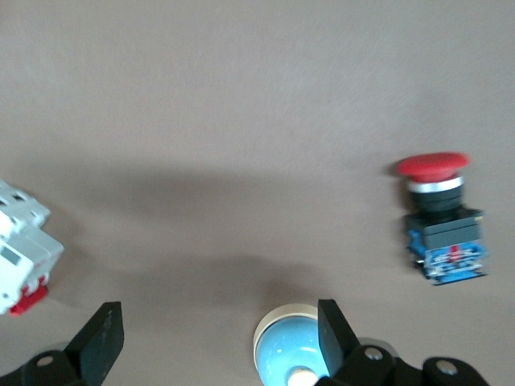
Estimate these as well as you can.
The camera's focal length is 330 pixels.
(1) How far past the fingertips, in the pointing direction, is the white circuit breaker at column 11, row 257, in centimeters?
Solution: 4.8
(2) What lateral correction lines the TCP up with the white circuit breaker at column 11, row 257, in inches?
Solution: left by 5.3
